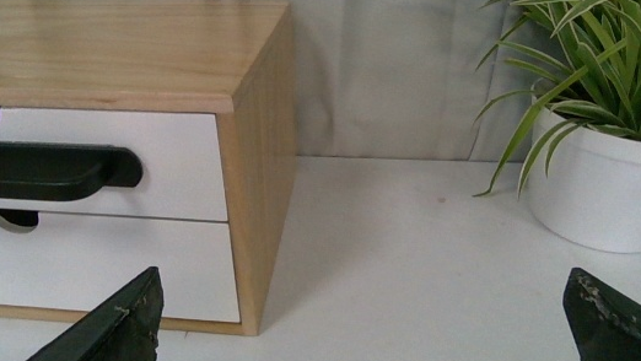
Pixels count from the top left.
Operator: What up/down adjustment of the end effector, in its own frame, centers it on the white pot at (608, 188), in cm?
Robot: 17.0 cm down
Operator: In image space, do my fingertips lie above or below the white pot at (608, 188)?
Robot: below
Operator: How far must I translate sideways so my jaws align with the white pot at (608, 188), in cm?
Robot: 26.3 cm to the right
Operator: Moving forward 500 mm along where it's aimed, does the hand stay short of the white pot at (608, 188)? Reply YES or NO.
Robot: NO
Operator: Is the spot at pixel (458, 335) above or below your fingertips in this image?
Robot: below
